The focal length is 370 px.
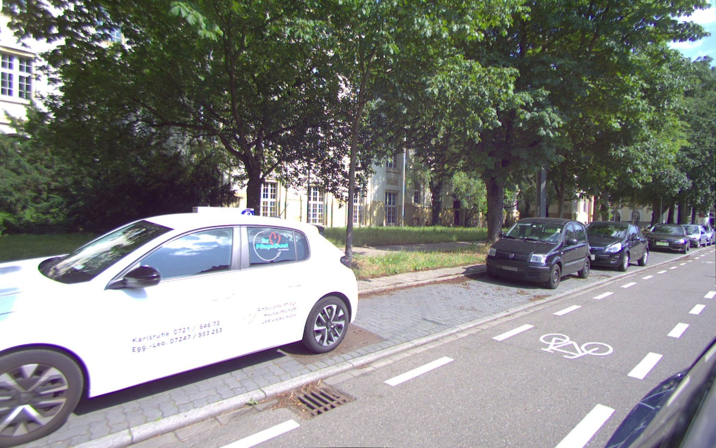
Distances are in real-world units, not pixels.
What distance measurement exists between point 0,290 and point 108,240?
127 cm

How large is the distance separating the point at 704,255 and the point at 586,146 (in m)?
7.25

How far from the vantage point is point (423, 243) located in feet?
55.6

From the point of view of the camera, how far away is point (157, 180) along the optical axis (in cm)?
1633

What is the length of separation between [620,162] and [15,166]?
25.7 metres

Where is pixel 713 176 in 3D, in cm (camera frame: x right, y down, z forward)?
(2859, -330, 2941)

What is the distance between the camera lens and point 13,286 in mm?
2594

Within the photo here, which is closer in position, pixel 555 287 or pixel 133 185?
pixel 555 287

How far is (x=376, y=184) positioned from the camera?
33718 millimetres

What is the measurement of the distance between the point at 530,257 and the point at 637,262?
336 inches

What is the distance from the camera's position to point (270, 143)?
16353 millimetres

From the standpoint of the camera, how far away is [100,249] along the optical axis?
3.78m

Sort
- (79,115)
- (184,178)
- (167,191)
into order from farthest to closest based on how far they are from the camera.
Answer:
(167,191) → (184,178) → (79,115)

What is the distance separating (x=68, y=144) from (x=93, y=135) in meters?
0.67

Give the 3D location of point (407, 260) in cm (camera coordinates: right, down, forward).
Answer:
(153, 113, 1057)

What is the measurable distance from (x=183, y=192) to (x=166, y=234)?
1664cm

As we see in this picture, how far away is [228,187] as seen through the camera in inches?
788

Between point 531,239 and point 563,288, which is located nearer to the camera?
point 563,288

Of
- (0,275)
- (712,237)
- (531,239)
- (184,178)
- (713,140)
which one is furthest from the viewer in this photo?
(713,140)

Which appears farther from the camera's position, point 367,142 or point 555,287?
point 367,142

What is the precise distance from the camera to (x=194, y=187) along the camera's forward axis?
59.8ft

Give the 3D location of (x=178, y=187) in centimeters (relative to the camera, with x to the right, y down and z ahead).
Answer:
(-821, -144, 1740)

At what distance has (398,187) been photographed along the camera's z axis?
118ft
